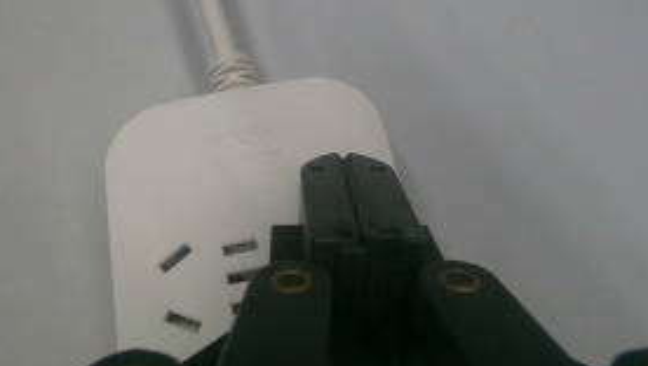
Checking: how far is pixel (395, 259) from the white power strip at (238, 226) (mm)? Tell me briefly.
About 48 mm.
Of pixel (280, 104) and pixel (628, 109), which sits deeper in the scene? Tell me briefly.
Pixel (628, 109) sits farther back.
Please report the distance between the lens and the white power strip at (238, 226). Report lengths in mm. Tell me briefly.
112 mm from the camera.
